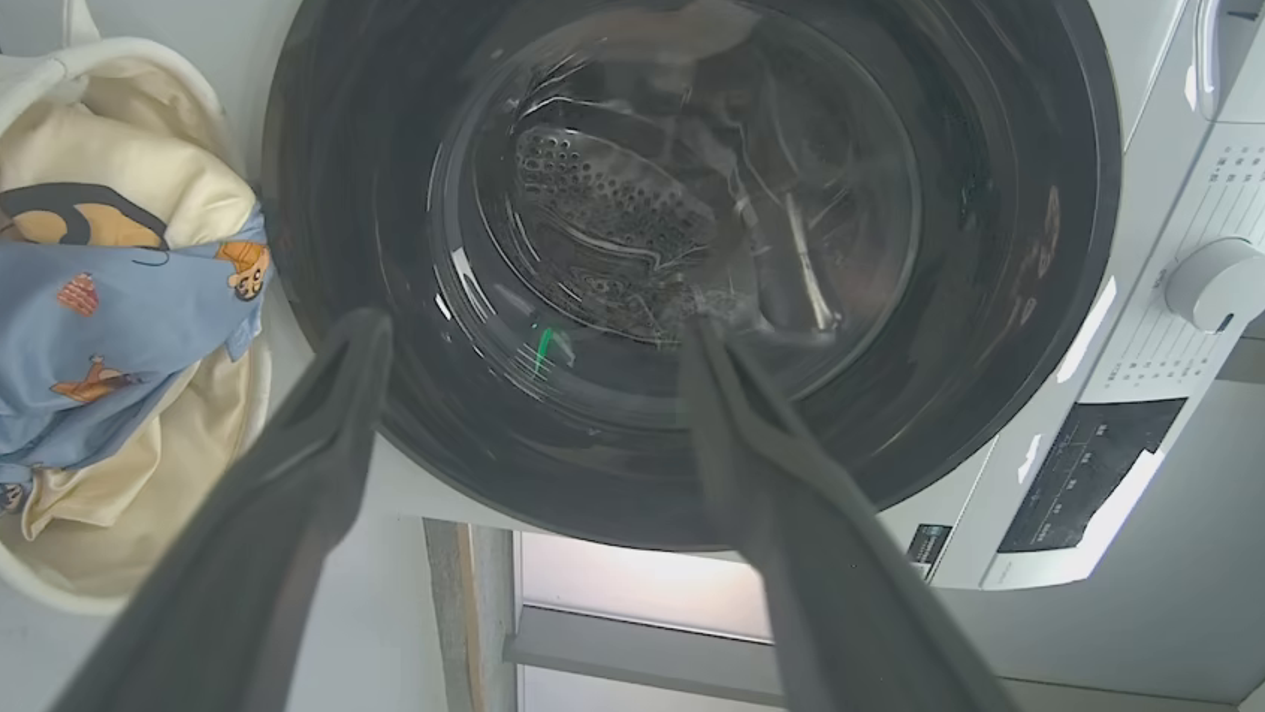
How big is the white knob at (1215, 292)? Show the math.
Real size ≈ 5.7 cm
Opposite edges: (1192, 325), (1251, 244)
Size in pixels = √((1251 - 1192)² + (325 - 244)²) = 100 px
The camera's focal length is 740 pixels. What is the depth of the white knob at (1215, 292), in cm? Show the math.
Distance = focal length · real size / size in pixels = 740 · 5.7 / 100 = 42.2 cm
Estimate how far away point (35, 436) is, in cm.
39.4
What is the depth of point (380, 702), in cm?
150.9
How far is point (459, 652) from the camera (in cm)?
182.6
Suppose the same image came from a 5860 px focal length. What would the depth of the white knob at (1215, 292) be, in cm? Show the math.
Distance = focal length · real size / size in pixels = 5860 · 5.7 / 100 = 334.0 cm
